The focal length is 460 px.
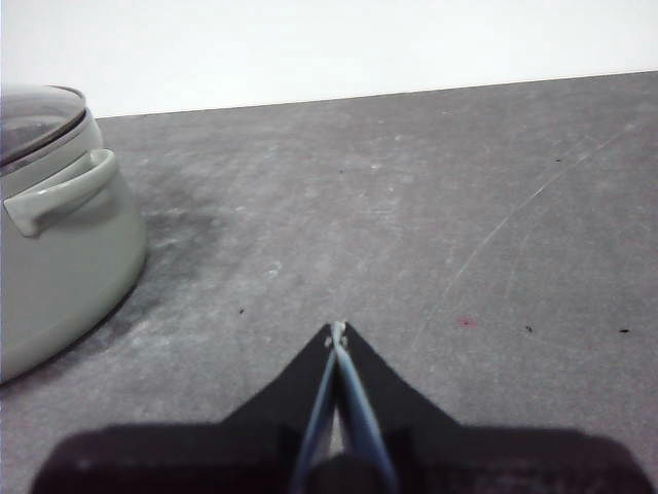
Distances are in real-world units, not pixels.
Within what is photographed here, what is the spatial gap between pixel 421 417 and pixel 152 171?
23.39 inches

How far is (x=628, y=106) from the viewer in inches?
21.87

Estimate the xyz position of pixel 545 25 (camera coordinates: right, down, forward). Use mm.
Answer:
(292, -309, 653)

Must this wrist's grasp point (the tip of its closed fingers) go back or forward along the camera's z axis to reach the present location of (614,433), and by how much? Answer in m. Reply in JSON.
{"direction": "forward", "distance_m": 0.088}

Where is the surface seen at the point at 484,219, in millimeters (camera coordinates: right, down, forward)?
(125, -22, 394)

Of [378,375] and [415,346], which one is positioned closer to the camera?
[378,375]

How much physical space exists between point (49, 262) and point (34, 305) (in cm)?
2.7

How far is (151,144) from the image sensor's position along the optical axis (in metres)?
0.694

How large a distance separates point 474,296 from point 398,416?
0.818 feet

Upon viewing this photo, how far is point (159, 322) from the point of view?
342 millimetres

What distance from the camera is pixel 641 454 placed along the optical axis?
0.212 metres

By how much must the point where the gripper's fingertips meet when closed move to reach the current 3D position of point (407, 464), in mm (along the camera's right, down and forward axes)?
(9, 2, -75)

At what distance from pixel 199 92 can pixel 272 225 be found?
48.0cm

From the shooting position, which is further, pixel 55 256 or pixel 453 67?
pixel 453 67

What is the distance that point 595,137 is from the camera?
0.496 metres

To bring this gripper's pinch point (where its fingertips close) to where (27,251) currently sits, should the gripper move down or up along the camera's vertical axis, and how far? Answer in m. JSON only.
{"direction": "up", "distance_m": 0.022}

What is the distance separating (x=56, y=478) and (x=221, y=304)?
0.304 metres

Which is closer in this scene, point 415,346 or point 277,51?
point 415,346

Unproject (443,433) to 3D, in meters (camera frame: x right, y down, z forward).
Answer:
(0.013, 0.023, 0.056)

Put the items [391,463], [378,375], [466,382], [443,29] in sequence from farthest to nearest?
[443,29] → [466,382] → [378,375] → [391,463]

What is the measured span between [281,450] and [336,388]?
59 millimetres

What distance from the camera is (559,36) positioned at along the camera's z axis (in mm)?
657

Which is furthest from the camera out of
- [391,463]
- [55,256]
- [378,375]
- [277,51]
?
[277,51]

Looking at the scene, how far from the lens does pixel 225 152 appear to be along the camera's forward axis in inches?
24.59

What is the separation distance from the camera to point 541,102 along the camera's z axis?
610 mm

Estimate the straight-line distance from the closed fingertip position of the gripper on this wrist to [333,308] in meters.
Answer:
0.195

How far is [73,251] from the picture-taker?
29.5 centimetres
